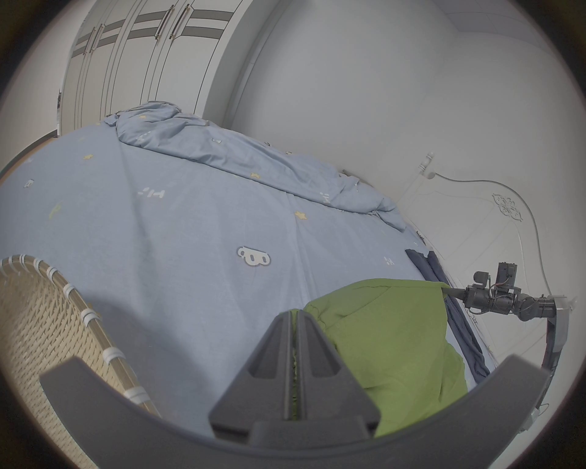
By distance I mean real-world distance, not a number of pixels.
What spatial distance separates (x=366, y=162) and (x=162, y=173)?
5.557 ft

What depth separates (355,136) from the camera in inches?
50.03

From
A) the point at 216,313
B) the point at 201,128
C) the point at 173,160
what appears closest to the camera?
the point at 216,313

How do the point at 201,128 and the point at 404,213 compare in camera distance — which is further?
the point at 404,213

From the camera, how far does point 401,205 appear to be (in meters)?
1.135

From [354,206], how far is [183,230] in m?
0.572

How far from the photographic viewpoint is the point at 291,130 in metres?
1.207

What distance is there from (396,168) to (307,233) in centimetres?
145.0

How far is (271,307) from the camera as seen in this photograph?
0.607 ft

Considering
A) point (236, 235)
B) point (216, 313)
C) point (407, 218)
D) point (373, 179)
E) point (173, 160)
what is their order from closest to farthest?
point (216, 313), point (236, 235), point (173, 160), point (407, 218), point (373, 179)

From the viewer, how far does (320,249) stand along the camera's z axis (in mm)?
322

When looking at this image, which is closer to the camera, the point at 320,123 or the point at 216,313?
the point at 216,313

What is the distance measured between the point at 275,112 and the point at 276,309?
56.19 inches

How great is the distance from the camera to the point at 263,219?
0.311m

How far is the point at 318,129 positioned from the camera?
1.217 meters

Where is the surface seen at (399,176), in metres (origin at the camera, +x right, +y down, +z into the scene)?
(0.956, -0.519, 1.202)

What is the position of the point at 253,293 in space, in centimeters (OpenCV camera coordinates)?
(-4.9, 7.4, 18.9)

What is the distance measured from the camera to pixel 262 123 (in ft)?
3.756

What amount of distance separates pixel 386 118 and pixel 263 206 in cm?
163.5

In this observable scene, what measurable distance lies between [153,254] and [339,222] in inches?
17.64

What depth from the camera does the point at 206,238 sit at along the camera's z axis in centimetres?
21.6

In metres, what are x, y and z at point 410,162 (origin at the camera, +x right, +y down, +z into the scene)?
(1.027, -0.630, 1.110)

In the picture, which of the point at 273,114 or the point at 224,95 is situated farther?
the point at 273,114
